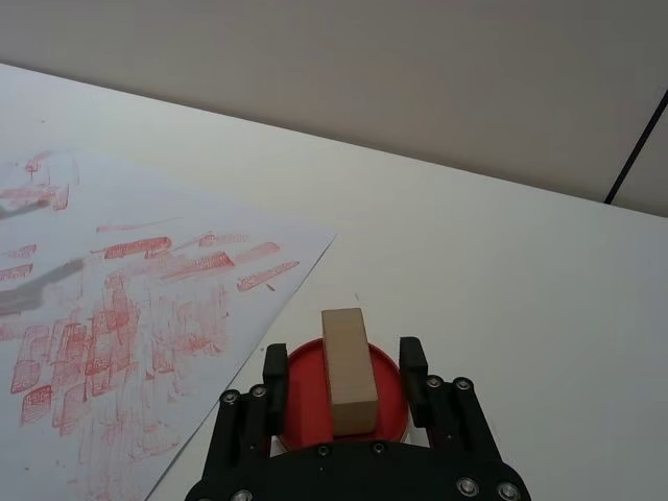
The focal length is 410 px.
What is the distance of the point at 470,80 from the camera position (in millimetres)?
327

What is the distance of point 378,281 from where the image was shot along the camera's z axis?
0.829 feet

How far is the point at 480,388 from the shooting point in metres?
0.202

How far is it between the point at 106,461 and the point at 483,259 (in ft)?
0.762

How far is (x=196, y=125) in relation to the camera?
38.9 centimetres

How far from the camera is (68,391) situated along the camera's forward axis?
19.4cm

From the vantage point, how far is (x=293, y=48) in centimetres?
36.2

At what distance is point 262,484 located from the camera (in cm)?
10.1

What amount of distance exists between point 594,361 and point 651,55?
217 millimetres

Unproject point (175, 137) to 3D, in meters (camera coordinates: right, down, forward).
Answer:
(-0.146, -0.103, 0.372)

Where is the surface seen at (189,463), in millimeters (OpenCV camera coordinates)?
(-62, 90, 172)

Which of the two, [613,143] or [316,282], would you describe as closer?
[316,282]

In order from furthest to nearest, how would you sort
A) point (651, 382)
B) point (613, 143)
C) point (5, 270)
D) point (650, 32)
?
point (613, 143)
point (650, 32)
point (5, 270)
point (651, 382)

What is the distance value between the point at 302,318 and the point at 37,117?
35.5 cm

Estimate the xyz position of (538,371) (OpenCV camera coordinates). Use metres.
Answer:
(0.105, 0.063, 0.211)

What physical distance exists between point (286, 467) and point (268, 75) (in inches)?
14.16

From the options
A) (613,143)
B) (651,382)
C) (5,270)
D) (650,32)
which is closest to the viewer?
(651,382)

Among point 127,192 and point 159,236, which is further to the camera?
point 127,192

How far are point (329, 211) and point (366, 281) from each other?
7.1cm

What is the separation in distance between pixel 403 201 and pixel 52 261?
0.785 feet

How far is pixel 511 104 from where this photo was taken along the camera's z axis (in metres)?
0.326

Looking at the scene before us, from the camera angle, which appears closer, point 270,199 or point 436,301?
point 436,301

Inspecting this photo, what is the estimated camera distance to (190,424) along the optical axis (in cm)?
18.4
